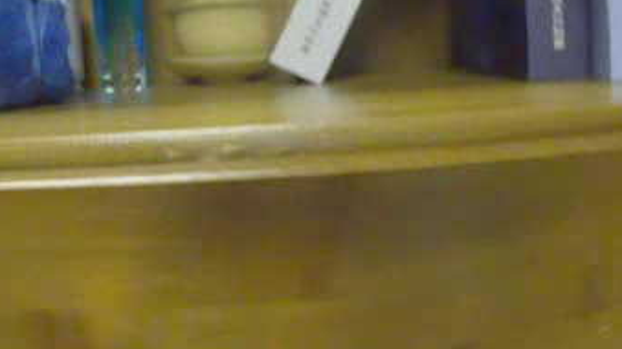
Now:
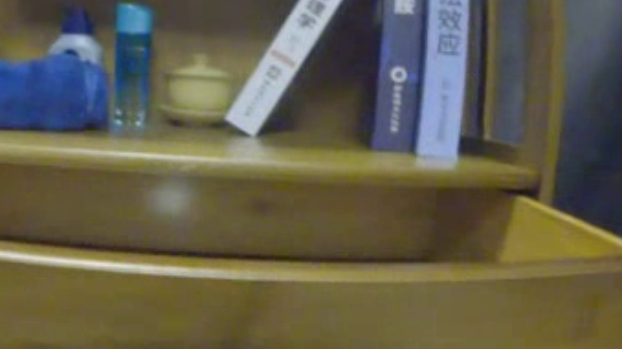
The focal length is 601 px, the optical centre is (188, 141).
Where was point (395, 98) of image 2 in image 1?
out of view
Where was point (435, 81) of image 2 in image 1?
out of view
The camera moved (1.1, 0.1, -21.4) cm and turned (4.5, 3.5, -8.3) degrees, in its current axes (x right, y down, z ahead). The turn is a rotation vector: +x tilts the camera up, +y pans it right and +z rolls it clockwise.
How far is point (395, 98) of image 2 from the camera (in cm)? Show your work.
In image 1: out of view, so can't triangulate
Depth by eye ≈ 51.4 cm
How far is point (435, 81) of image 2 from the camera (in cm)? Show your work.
In image 1: out of view, so can't triangulate
Depth by eye ≈ 48.2 cm
